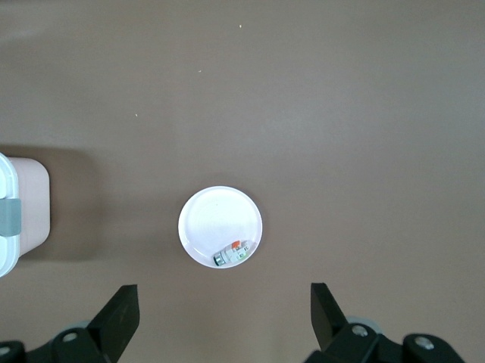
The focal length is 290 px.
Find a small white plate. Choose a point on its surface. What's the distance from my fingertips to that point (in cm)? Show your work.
Where the fingertips would meet: pixel (224, 289), depth ≈ 16.4 cm
Small white plate: pixel (220, 215), depth ≈ 65.6 cm
Forward = object depth - fingertip depth = 65.6 - 16.4 = 49.2 cm
Right of the fingertips ≈ -4.3 cm
Down from the fingertips ≈ 1.5 cm
Straight-line distance = √(forward² + right² + down²) = √(49.2² + (-4.3)² + 1.5²) = 49.4 cm
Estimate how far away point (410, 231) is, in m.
0.669
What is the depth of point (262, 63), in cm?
63.1
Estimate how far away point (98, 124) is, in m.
0.639
